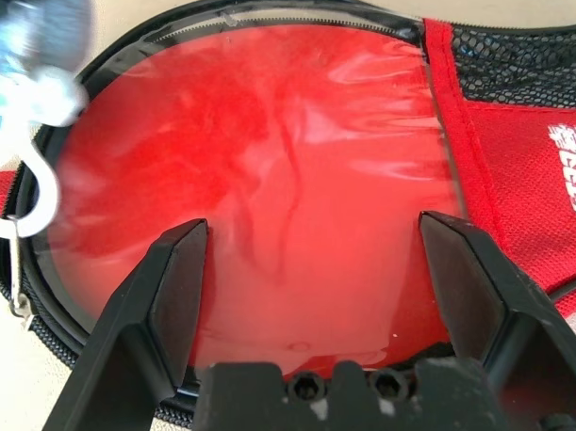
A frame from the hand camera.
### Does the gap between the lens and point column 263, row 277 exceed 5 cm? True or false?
True

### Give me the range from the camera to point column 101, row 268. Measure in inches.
4.9 in

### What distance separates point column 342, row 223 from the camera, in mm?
131 mm

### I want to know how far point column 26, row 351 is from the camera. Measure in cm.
12.0 cm

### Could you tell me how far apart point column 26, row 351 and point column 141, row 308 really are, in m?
0.073 m

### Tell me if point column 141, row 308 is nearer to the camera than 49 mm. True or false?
False

